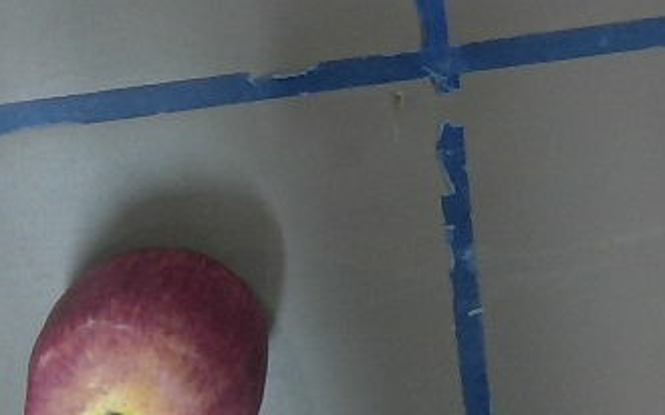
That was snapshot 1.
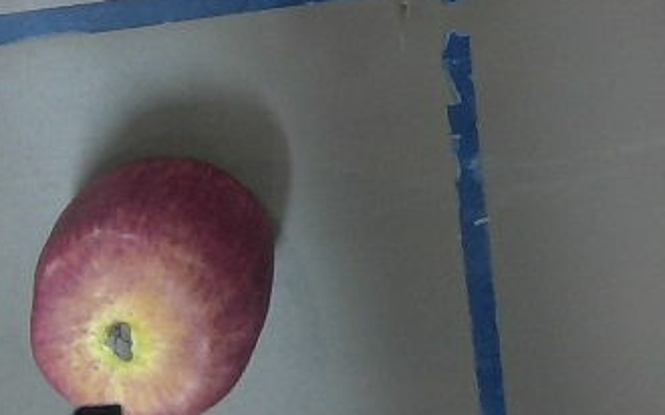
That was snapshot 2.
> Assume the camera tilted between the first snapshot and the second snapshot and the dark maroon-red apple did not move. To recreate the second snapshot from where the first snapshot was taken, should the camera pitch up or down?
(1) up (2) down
2
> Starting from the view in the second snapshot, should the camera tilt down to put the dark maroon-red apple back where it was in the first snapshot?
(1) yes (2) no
2
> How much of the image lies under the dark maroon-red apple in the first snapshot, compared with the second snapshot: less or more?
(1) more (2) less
2
